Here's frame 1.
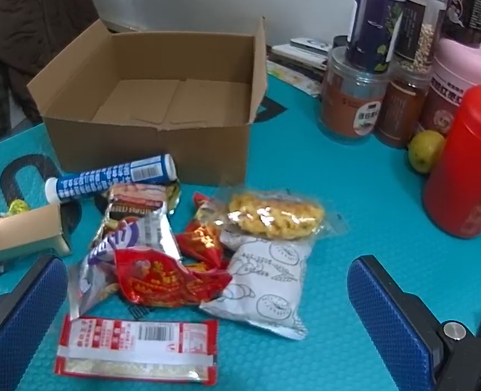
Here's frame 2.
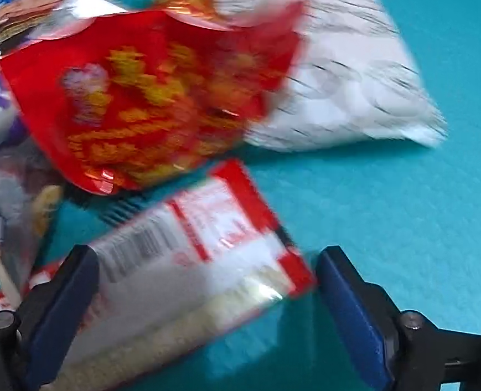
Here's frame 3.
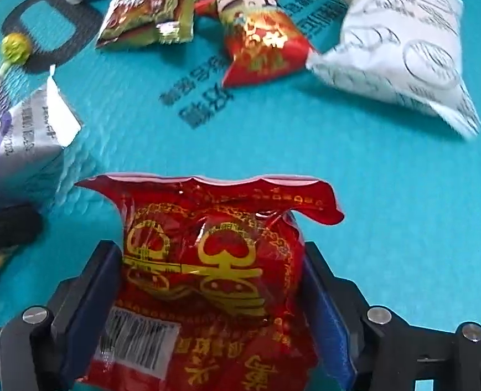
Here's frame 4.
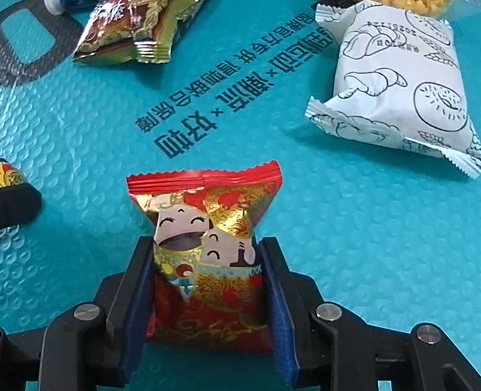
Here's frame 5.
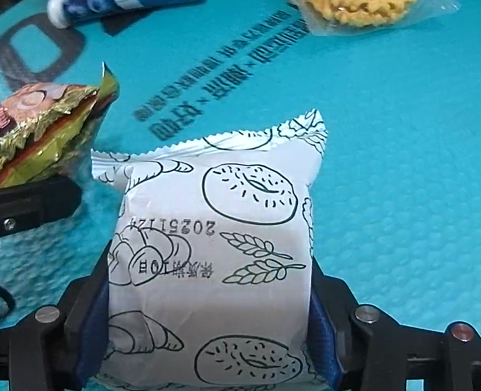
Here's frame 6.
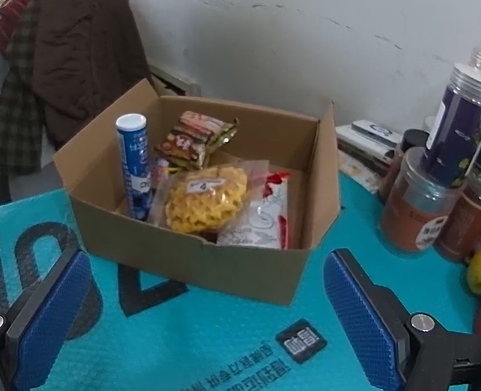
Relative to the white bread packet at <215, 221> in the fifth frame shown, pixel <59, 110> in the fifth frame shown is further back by 24 millimeters.
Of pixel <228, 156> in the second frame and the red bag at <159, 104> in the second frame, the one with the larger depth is pixel <228, 156> in the second frame.
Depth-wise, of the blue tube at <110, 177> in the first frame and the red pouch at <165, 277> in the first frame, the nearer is the red pouch.
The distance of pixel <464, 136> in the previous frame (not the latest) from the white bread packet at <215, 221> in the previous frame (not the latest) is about 149 millimeters.
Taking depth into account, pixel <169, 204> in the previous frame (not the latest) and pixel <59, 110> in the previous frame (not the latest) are 63 millimeters apart.
